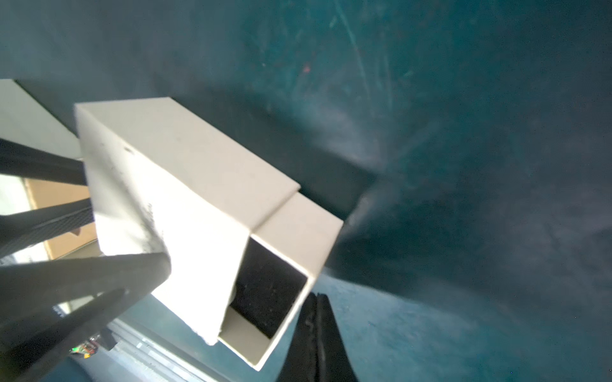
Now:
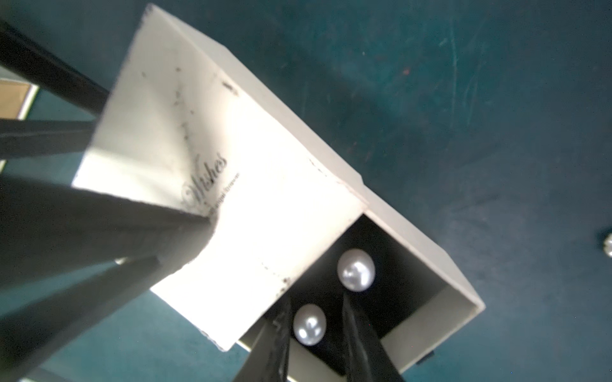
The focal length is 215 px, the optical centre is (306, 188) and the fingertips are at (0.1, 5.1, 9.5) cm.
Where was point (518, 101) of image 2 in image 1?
[444, 59]
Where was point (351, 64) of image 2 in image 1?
[258, 79]
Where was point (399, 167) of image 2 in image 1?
[333, 170]
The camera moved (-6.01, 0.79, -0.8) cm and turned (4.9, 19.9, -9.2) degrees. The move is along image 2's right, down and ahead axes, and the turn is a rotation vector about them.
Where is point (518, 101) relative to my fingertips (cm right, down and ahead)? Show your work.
Match in image 1: (444, 59)
Lens distortion: small
With the camera's turn undone = (444, 59) rotated by (-4.9, -19.9, 9.2) degrees = (365, 113)
Disparity in x = 365 - 518 = -153 px
Pixels from centre = 365 - 306 = 59 px
Depth = (focal length * move right - pixels from centre * move ahead) / disparity = (215 * (-6.01) - 59 * (-0.8)) / (-153) = (-1292.15 - (-47.2)) / (-153) = -1244.95 / (-153) = 8.1 cm
Right of the camera ~ 8.0 cm
Down from the camera ~ -3.1 cm
Offset = (right, down, depth) - fingertips = (8.0, -3.1, 8.1) - (0.1, 5.1, 9.5) = (7.9, -8.2, -1.4) cm
Between the fingers? no
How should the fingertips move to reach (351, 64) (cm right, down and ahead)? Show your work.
Match in image 1: (258, 79)
Lens distortion: small
With the camera's turn undone = (258, 79) rotated by (-4.9, -19.9, 9.2) degrees = (194, 75)
Disparity in x = 194 - 351 = -157 px
Pixels from centre = 194 - 306 = -112 px
Depth = (focal length * move right - pixels from centre * move ahead) / disparity = (215 * (-6.01) - (-112) * (-0.8)) / (-157) = (-1292.15 - 89.6) / (-157) = -1381.75 / (-157) = 8.8 cm
Right of the camera ~ 1.8 cm
Down from the camera ~ -4.8 cm
Offset = (right, down, depth) - fingertips = (1.8, -4.8, 8.8) - (0.1, 5.1, 9.5) = (1.7, -9.9, -0.7) cm
Between the fingers? no
